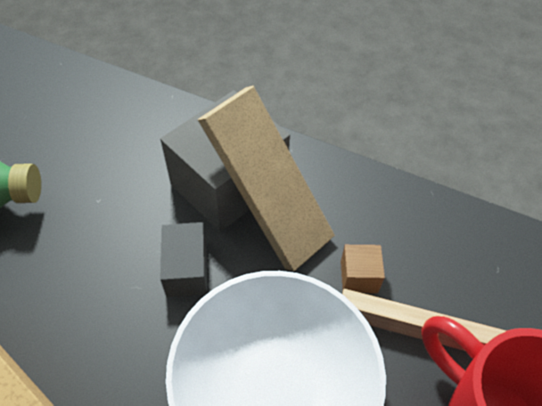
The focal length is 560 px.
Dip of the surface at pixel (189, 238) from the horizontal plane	0 deg
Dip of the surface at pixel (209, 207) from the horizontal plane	90 deg
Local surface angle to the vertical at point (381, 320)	0 deg
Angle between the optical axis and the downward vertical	34 deg
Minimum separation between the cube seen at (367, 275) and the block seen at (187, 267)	10.0 cm
